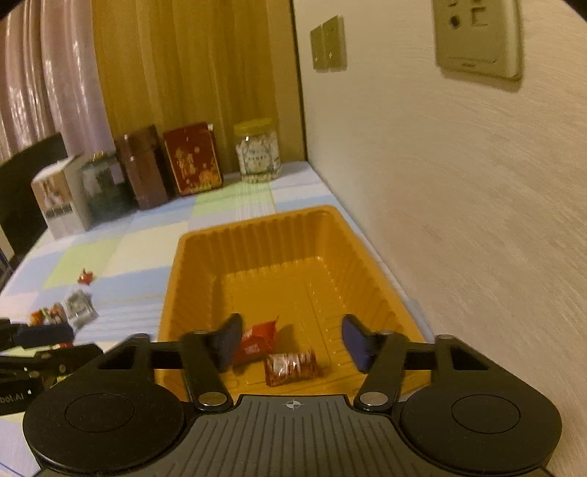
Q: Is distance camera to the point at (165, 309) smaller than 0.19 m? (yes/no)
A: no
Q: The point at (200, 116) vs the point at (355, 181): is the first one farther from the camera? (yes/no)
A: yes
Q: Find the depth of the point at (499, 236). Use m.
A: 0.152
